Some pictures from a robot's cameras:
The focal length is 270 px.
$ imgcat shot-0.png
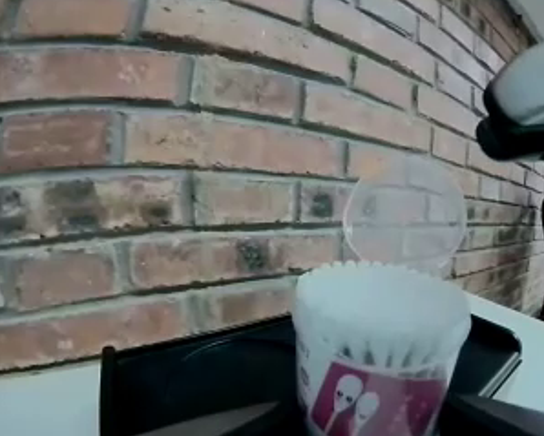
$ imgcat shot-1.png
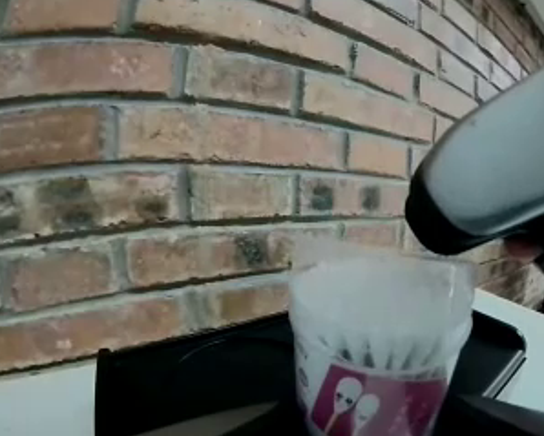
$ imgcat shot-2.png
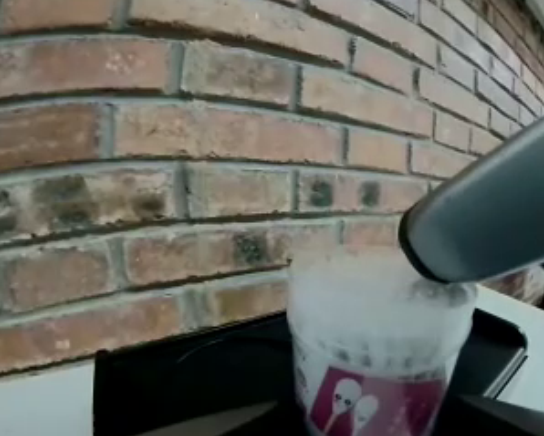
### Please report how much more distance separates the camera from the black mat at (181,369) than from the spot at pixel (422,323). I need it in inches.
3.4 inches

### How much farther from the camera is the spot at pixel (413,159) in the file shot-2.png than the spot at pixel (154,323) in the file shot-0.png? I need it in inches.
4.0 inches

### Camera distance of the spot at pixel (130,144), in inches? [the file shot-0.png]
10.0 inches

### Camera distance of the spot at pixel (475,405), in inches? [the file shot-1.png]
2.1 inches

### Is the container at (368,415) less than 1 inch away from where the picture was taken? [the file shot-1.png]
No

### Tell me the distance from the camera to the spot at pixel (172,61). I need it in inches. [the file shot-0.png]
10.2 inches

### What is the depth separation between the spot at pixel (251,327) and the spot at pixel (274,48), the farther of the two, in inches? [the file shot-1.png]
4.0 inches

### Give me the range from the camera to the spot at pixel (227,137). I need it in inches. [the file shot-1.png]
11.1 inches

